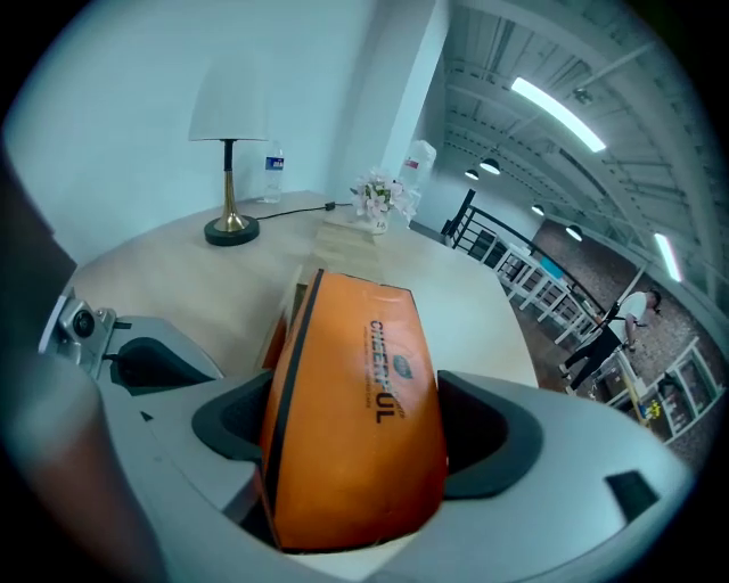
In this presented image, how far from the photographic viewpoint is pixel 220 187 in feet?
1.376

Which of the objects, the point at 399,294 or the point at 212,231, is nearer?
the point at 399,294

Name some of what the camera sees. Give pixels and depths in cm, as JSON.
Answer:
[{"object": "tissue pack", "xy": [365, 366], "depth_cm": 8.5}]

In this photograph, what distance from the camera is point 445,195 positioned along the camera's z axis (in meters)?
4.280

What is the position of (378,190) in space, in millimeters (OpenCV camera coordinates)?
(47, -265, 430)

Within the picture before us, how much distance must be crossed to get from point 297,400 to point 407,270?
403 mm

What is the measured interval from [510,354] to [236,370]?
490mm

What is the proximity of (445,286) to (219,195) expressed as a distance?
0.753 m

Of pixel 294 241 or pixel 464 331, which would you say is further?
pixel 294 241

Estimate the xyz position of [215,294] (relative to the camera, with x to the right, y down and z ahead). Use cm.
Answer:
(-22.6, 0.9, 22.1)

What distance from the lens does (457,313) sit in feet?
1.154

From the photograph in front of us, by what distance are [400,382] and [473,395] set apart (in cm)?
3.6

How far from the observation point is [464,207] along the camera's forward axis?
120.11 inches

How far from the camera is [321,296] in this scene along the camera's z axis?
0.108 m

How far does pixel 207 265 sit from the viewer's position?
0.257 m

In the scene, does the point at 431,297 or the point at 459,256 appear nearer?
the point at 431,297

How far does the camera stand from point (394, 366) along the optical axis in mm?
89

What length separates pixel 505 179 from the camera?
3.319 metres
